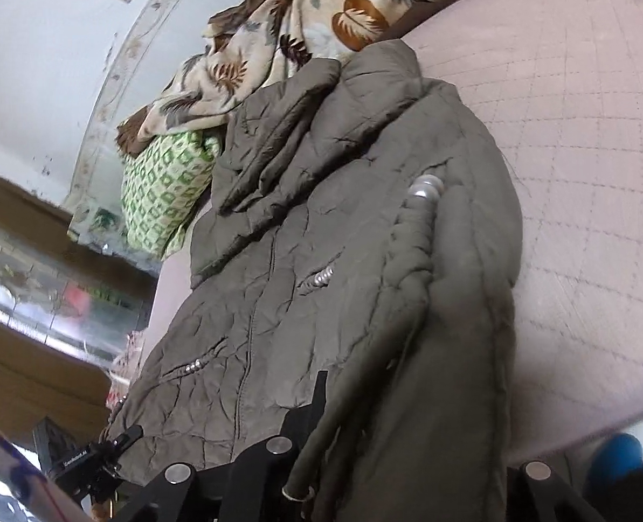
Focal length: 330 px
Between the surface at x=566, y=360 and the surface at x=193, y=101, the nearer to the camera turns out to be the surface at x=566, y=360.
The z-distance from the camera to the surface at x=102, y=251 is 118.6 centimeters.
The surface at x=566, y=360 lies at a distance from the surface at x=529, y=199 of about 11.8 centimeters.
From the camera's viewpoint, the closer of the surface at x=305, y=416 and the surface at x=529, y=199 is the surface at x=305, y=416.
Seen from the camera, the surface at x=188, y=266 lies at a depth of 79.6 centimeters.
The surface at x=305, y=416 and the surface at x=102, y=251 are 143.7 centimeters apart.
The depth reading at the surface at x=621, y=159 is 14.9 centimeters.
